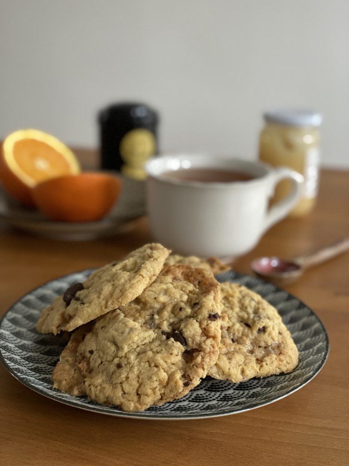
**From the camera's point of view, is the glass jar with pale contents at pixel <293, 152> or the cookie on plate at pixel <147, 345> farther away?
A. the glass jar with pale contents
B. the cookie on plate**
A. the glass jar with pale contents

**distance the glass jar with pale contents at pixel <293, 152> and the orange slice at pixel <77, 196>
A. 0.219 m
B. 0.138 m**
A. 0.219 m

**Identify the one closer to the camera: the white mug at pixel <213, 204> or the surface at <279, 365>.
A. the surface at <279, 365>
B. the white mug at pixel <213, 204>**
A. the surface at <279, 365>

**distance from camera to the orange slice at pixel <77, 196>?
A. 0.339 m
B. 1.426 m
C. 0.165 m
D. 0.695 m**
D. 0.695 m

**What is the depth value of the dark jam jar at pixel <128, 138>?
A. 0.834 m
B. 1.209 m**
A. 0.834 m

**Work out how far the jar lid at pixel <294, 118> is from the camera's viewpoint.
A. 0.395 m
B. 0.107 m
C. 0.206 m
D. 0.760 m**
D. 0.760 m

**How far is the dark jam jar at pixel <128, 138> located from the surface at <315, 233>?
A. 0.217 m
B. 0.471 m
C. 1.023 m**
A. 0.217 m

